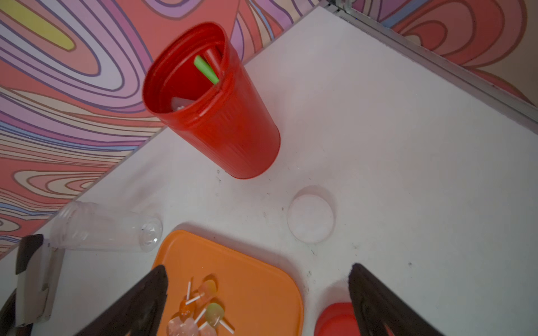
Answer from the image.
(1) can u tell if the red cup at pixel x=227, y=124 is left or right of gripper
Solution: left
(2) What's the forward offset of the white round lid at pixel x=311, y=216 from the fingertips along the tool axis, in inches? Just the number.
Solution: 4.5
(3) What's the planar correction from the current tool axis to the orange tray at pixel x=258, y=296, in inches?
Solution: left by 0.1, down by 5.4
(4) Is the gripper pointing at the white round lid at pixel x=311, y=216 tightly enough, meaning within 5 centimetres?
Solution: nope
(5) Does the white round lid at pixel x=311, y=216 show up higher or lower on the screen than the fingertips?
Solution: higher
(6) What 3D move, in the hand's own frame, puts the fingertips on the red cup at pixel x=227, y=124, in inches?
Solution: left by 1.4, up by 1.5, forward by 5.0
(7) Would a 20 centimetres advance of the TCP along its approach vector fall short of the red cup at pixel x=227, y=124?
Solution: nope
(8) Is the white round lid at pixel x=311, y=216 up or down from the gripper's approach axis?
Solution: down
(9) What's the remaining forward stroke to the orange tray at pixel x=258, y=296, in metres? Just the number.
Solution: 0.072
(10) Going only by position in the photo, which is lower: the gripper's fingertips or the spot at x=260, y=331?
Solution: the spot at x=260, y=331
